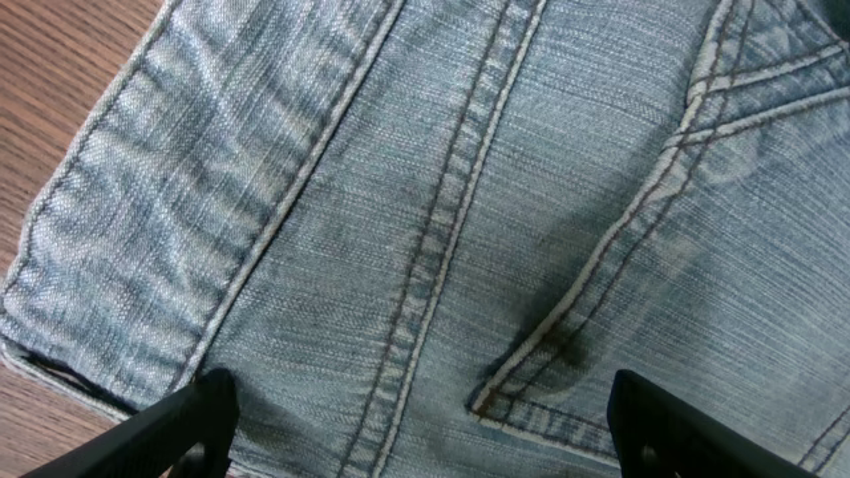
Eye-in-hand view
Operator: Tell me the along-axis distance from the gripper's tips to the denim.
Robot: 43 millimetres
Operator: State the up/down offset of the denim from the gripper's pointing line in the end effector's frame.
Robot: Up 27 millimetres
